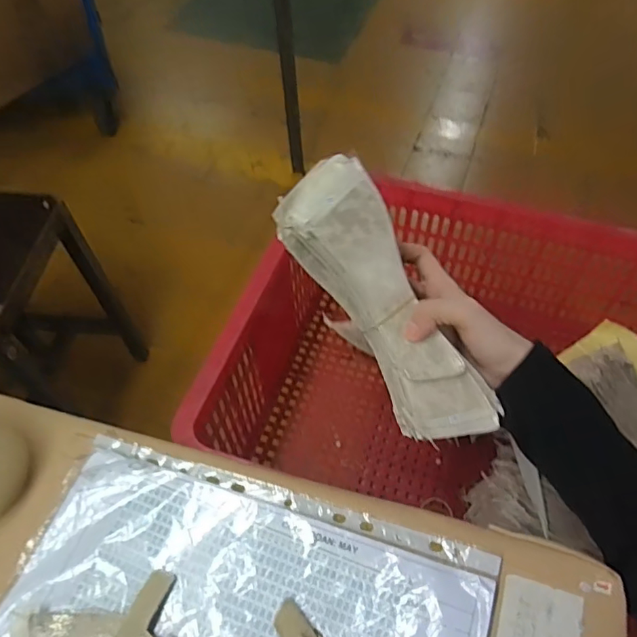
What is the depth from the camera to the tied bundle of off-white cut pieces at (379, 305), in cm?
38.9
